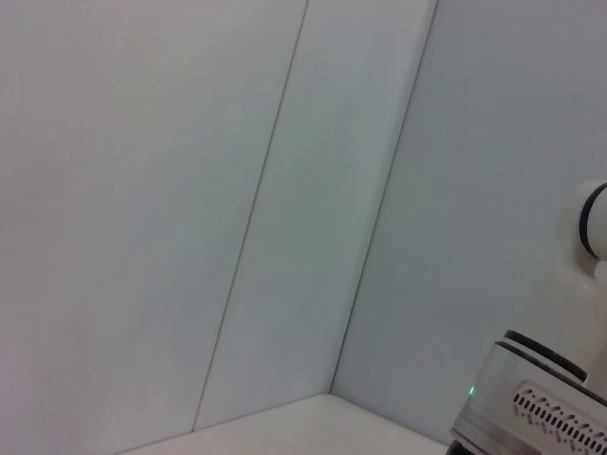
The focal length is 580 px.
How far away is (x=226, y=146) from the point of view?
2.124 feet

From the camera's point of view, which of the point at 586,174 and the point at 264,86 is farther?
the point at 586,174

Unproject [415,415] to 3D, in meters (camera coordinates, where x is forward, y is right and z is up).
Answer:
(1.005, 0.204, -0.322)

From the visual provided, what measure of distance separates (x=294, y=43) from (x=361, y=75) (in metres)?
0.19

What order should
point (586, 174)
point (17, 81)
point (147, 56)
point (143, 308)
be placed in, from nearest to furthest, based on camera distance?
point (17, 81), point (147, 56), point (143, 308), point (586, 174)

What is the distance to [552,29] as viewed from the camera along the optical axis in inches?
36.94

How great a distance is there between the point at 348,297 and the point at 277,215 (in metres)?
0.33

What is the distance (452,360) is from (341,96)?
0.48 m

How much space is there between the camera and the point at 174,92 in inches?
22.09

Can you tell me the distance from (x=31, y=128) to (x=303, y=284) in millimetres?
516

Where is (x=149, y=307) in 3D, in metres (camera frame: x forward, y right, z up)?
(0.613, -0.157, -0.082)

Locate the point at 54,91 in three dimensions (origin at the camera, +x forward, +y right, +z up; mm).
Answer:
(456, -190, 109)

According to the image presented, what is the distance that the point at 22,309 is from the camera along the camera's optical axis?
485 millimetres

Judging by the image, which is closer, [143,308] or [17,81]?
[17,81]

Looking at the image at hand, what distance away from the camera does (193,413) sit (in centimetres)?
73.5

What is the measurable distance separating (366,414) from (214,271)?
0.48 m

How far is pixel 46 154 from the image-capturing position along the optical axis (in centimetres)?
46.5

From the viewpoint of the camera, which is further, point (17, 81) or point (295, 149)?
point (295, 149)

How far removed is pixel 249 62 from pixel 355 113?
0.910ft

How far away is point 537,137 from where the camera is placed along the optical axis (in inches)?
36.98

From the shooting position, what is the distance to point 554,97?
3.057ft

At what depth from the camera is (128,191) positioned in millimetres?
545

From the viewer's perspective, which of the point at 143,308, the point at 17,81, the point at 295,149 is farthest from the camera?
the point at 295,149
